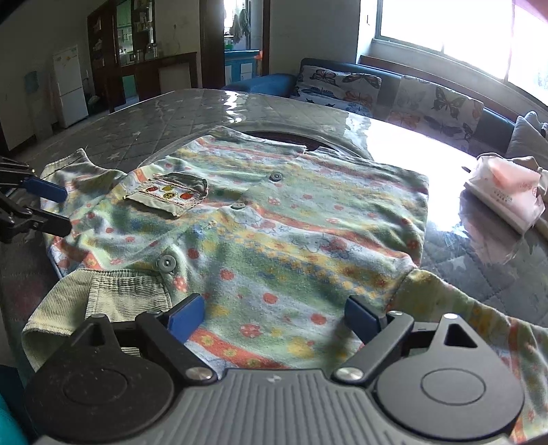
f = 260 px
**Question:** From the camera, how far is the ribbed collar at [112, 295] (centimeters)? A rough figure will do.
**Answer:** 14 centimeters.

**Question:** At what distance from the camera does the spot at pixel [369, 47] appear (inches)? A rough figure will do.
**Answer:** 74 inches.

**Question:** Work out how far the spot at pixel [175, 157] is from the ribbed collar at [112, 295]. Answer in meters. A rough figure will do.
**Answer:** 0.24 meters.

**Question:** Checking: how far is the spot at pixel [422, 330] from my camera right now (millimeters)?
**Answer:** 73 millimeters.

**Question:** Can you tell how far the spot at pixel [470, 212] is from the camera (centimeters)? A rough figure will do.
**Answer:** 26 centimeters.

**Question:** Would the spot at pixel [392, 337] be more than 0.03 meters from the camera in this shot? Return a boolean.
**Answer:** True

